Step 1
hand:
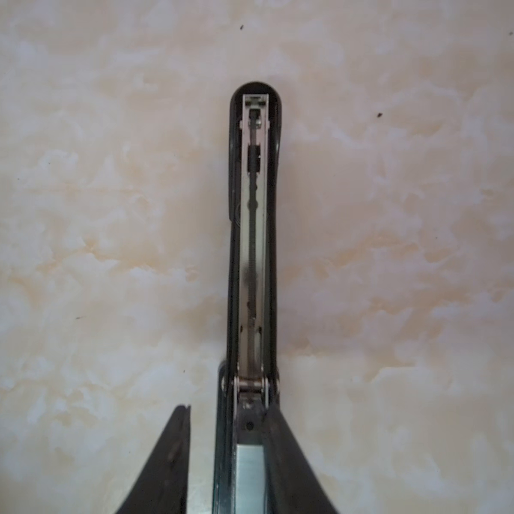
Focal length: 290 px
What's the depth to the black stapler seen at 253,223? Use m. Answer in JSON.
{"result_m": 0.144}
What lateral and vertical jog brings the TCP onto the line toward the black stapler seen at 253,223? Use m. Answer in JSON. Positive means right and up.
{"right_m": 0.016, "up_m": 0.037}
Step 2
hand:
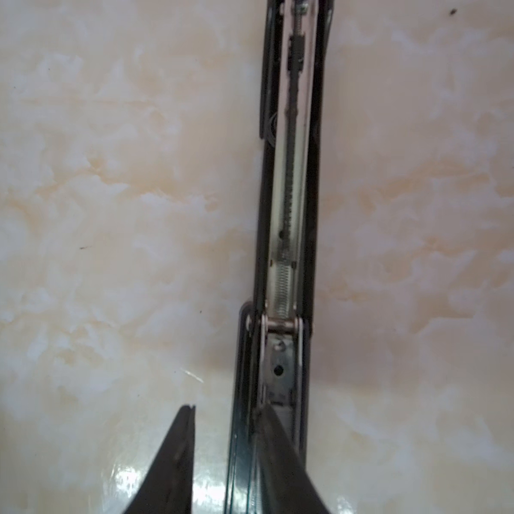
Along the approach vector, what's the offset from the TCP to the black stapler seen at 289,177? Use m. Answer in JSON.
{"result_m": 0.054}
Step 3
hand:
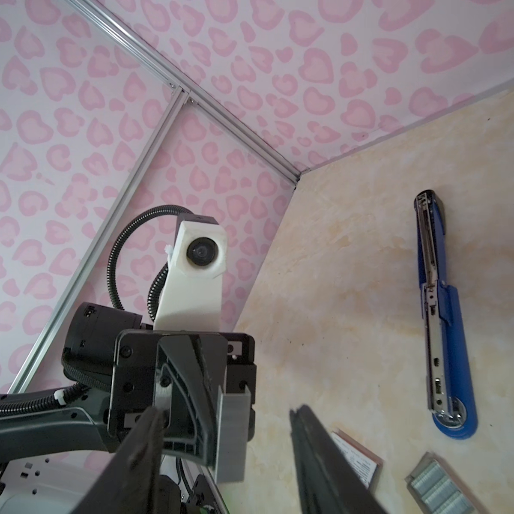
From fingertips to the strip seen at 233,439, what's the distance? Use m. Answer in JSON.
{"result_m": 0.035}
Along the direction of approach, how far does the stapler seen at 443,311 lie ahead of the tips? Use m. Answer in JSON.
{"result_m": 0.195}
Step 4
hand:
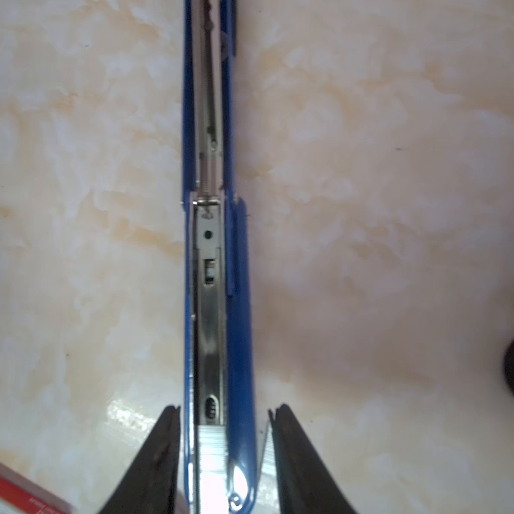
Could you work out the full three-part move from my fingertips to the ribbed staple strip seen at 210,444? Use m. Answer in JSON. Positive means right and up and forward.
{"right_m": -0.005, "up_m": -0.030, "forward_m": 0.012}
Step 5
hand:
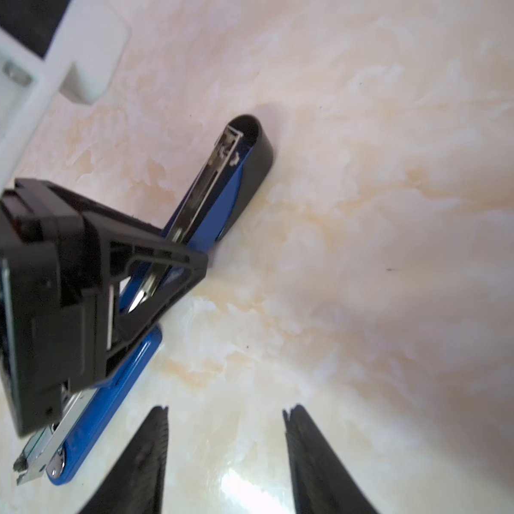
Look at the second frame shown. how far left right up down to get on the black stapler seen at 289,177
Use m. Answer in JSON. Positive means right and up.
{"right_m": 0.027, "up_m": 0.062}
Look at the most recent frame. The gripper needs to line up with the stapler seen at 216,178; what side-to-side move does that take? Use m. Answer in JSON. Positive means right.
{"right_m": -0.002}
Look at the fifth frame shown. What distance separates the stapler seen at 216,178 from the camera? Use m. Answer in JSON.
{"result_m": 0.158}
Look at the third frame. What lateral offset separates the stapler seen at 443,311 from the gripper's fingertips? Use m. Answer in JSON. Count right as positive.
{"right_m": 0.246}
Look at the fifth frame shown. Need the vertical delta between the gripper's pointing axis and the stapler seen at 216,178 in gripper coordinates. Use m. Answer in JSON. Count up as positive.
{"up_m": 0.053}
